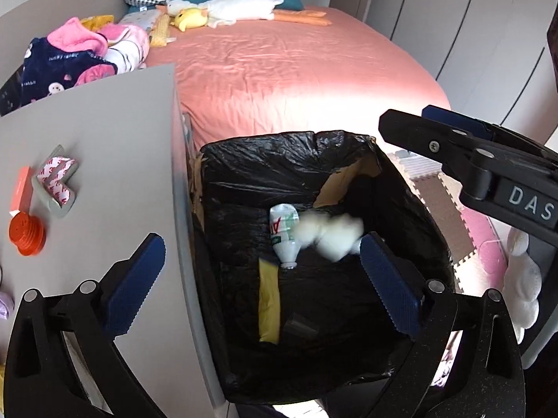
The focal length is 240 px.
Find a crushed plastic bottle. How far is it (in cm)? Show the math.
Location: (283, 234)
Edge pixels: (282, 203), (287, 268)
Size in the image = sqrt((287 - 282)^2 + (268 - 203)^2) = 65 px
Real size ≈ 13.6 cm
Depth = focal length * real size / size in the image = 240 * 13.6 / 65 = 50.2 cm
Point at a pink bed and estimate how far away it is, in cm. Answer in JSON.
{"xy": [294, 75], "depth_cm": 91.9}
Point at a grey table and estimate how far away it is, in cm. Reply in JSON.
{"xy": [108, 145], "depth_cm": 24.1}
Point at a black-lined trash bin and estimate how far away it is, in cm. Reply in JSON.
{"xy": [263, 156], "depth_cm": 40.2}
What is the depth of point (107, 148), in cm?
23.7
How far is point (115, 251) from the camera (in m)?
0.170
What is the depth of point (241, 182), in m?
0.437
